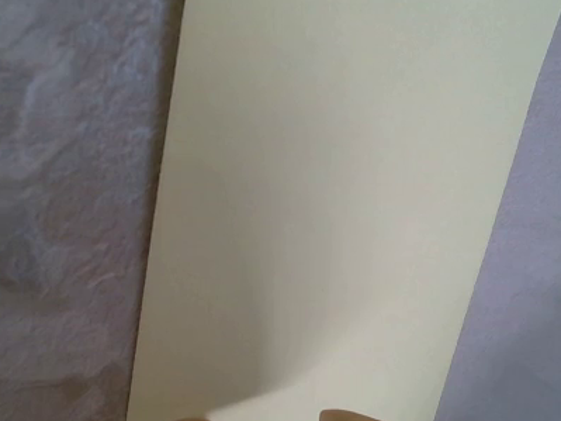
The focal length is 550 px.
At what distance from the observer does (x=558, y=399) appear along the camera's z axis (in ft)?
0.789

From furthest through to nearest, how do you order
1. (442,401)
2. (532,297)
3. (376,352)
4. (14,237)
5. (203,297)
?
(532,297), (442,401), (376,352), (203,297), (14,237)

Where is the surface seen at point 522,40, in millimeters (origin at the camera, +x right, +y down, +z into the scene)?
(52, -36, 121)

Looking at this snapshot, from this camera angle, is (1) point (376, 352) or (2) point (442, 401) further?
(2) point (442, 401)

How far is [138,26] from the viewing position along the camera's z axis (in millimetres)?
62

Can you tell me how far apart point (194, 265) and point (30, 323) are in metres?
0.023

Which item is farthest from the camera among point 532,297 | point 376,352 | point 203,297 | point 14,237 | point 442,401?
point 532,297

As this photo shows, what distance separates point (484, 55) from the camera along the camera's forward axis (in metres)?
0.113

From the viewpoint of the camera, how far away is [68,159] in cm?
6.1

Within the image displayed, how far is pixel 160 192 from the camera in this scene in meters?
0.070

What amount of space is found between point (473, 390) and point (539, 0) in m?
0.110

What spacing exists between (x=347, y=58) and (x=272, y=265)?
34 mm

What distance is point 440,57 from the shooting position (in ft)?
0.337

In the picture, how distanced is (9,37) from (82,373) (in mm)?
42

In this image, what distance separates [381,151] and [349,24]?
0.080 ft

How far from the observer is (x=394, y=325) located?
0.122 m

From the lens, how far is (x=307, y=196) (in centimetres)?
9.0

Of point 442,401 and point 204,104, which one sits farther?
point 442,401

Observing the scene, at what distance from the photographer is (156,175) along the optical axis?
6.9cm

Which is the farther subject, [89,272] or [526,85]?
[526,85]

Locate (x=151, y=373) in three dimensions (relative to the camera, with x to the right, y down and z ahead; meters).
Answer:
(-0.019, 0.024, 0.078)

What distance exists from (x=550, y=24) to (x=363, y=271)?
0.237 ft

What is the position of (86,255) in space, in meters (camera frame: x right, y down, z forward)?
(-0.024, 0.006, 0.066)
